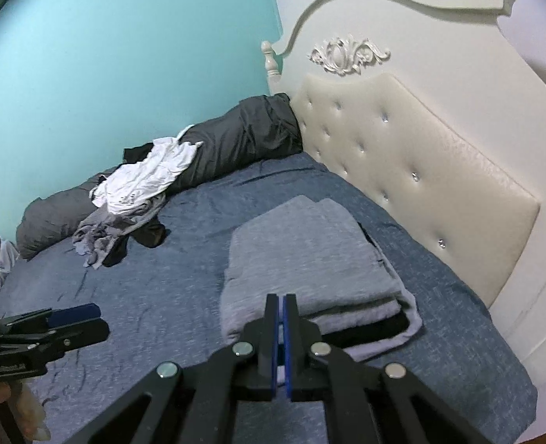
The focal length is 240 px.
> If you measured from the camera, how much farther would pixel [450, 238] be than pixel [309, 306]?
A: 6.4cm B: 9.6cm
B
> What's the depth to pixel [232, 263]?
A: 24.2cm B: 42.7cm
B
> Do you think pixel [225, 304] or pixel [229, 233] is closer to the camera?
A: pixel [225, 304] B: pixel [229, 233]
A
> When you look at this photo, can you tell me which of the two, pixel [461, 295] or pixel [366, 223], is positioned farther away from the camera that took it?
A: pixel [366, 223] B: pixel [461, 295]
A
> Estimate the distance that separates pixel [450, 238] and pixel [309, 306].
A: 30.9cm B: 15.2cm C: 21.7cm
A
